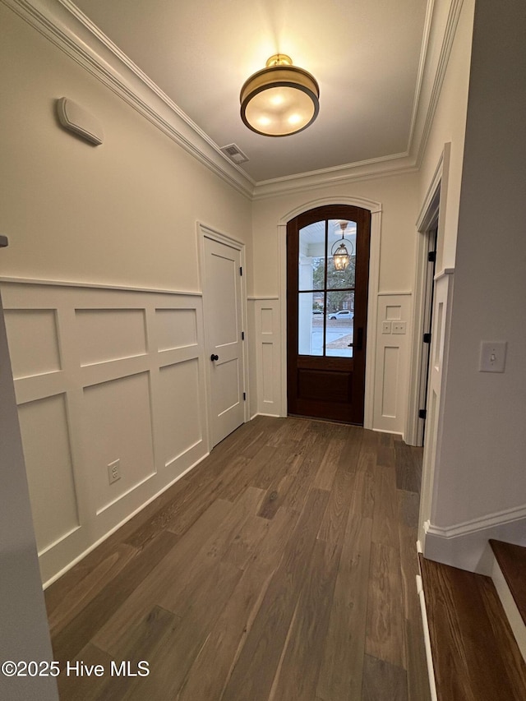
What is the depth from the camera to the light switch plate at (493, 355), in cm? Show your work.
Edge pixels: (493, 341), (493, 373)
Physical span parallel to the image plane ≈ 13.1 cm
Span in pixels = 373 − 341 = 32 px
Focal length ≈ 290 px
Distance from the camera = focal length × physical span / span in pixels = 290 × 13.1 / 32 = 118.7 cm
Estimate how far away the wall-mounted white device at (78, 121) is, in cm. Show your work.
Edge pixels: (54, 106), (103, 140)
Physical span parallel to the image plane ≈ 30.3 cm
Span in pixels = √((103 − 54)² + (140 − 106)²) = 60 px
Distance from the camera = focal length × physical span / span in pixels = 290 × 30.3 / 60 = 146.4 cm
